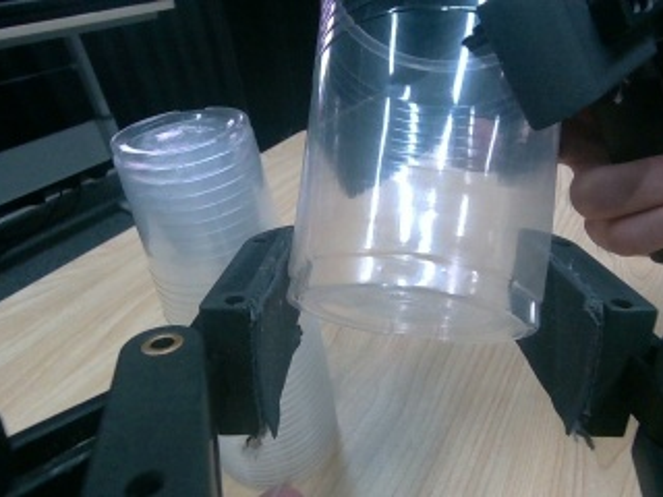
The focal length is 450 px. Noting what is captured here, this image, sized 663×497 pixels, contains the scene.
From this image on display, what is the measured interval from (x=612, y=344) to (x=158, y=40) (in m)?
2.52

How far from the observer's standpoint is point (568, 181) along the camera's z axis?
477 mm

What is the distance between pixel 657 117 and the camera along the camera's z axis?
0.15 m

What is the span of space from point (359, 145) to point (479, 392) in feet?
0.77

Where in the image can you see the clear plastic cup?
(423, 174)

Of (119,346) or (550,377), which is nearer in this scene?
(550,377)

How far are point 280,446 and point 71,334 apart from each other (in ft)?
0.77

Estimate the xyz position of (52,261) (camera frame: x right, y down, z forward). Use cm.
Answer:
(-96.2, 4.7, 162.8)

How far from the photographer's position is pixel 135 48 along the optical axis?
83.87 inches

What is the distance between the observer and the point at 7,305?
0.41 metres

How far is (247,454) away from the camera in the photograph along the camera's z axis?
226 mm

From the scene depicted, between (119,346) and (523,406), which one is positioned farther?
(119,346)

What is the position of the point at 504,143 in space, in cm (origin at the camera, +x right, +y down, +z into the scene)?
(3.1, -1.9, 7.8)

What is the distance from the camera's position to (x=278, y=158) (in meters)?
0.62

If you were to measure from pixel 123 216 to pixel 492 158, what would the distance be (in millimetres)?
1966

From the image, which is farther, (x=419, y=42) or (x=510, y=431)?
(x=510, y=431)

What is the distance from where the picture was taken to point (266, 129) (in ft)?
5.50

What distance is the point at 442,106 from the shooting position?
78 mm
